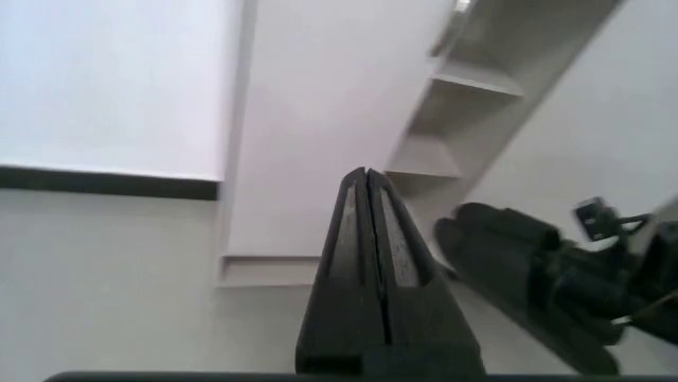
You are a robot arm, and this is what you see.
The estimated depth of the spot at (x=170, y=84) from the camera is 60.8 centimeters.
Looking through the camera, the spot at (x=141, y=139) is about 65.4 centimeters away.
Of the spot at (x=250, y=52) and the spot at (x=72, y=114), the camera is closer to the spot at (x=250, y=52).
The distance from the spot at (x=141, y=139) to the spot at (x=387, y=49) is 50.1 centimeters.
